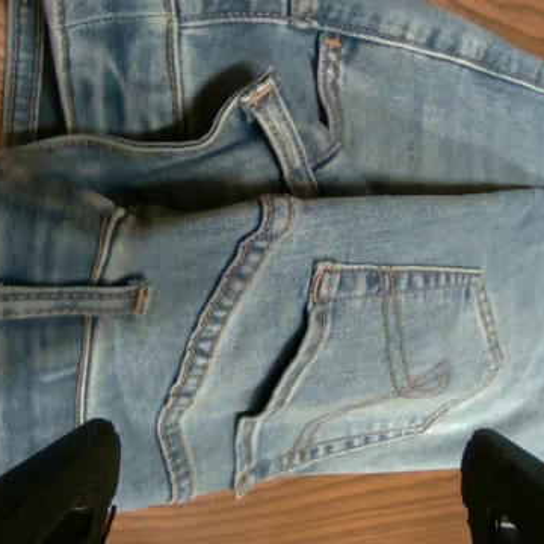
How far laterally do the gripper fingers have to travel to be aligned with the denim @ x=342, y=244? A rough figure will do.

2 centimetres right

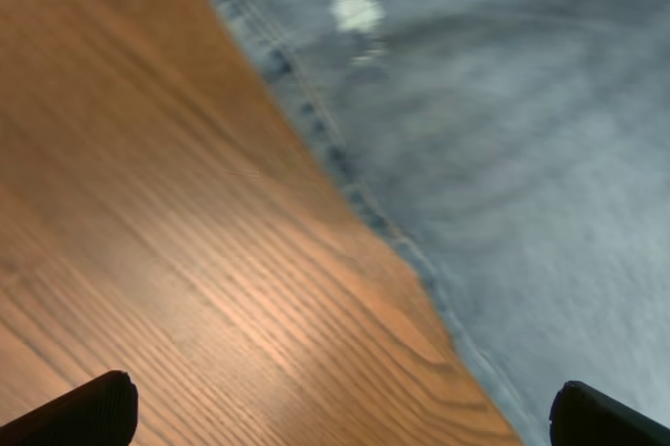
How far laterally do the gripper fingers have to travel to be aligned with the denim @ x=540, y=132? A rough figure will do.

10 centimetres right

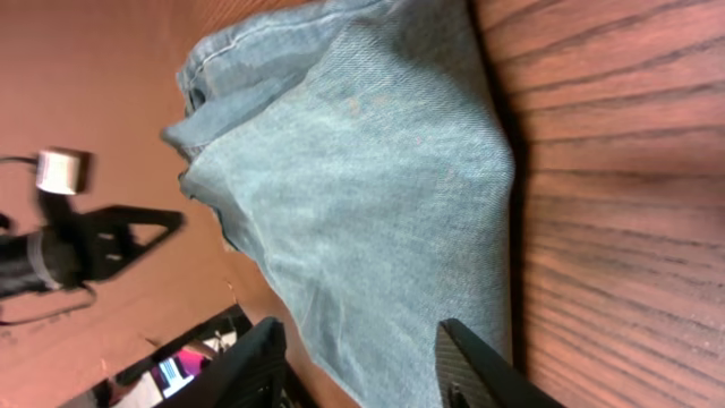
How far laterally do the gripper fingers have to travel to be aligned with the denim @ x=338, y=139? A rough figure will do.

1 centimetre left

